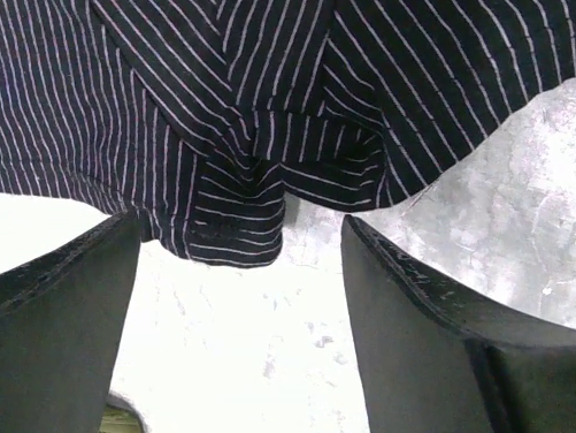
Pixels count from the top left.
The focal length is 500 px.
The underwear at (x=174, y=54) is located 2.3 inches from the end effector's fingertips.
